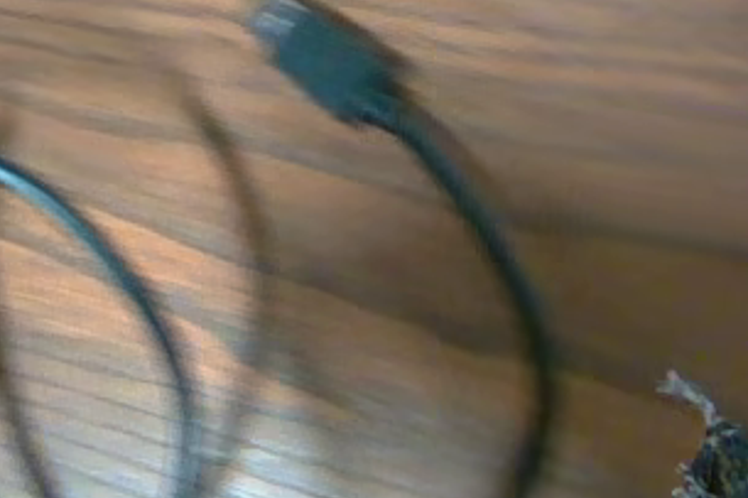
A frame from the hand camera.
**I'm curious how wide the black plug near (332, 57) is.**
1.9cm

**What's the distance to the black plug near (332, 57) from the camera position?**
17.4cm

